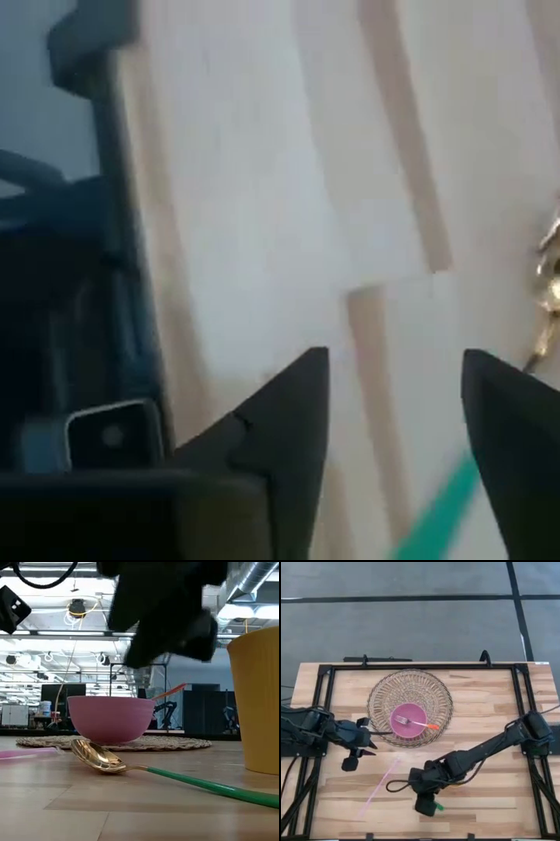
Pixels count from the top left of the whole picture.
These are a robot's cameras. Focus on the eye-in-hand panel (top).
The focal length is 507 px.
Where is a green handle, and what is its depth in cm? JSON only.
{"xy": [450, 506], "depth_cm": 17.4}
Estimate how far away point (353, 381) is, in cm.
18.9
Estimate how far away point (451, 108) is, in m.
0.17
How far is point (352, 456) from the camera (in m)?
0.19
